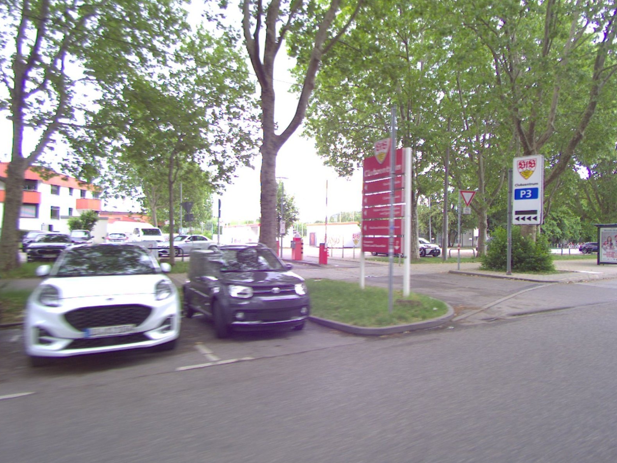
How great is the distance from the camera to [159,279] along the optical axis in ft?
17.0

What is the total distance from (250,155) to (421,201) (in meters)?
43.3

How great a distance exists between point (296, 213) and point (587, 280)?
31.8 metres

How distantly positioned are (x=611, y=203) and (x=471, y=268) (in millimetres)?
31731

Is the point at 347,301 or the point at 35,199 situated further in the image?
the point at 35,199

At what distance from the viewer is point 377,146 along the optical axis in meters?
10.4

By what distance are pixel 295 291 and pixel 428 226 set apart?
50.4m

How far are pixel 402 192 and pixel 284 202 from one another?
33113 millimetres

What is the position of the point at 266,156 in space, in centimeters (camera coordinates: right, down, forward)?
(-119, -206, 1098)

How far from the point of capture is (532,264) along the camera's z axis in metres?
17.6

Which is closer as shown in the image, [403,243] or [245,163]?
[403,243]

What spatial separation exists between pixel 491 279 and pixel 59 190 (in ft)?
157

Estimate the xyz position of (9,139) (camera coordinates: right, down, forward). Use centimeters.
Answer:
(-1072, -315, 1362)

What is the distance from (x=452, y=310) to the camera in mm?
8141

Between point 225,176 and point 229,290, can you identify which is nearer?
point 229,290

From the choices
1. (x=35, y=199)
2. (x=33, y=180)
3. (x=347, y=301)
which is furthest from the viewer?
(x=33, y=180)

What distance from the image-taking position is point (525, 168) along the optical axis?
1591 centimetres

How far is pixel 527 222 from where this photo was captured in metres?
18.3

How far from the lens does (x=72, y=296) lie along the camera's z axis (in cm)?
445

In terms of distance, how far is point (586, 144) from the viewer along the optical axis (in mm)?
32044

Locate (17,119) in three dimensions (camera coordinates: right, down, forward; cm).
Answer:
(-1061, -391, 1384)

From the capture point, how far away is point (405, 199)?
379 inches

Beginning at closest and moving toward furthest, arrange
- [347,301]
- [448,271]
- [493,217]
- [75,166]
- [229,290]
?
[229,290] < [347,301] < [448,271] < [75,166] < [493,217]
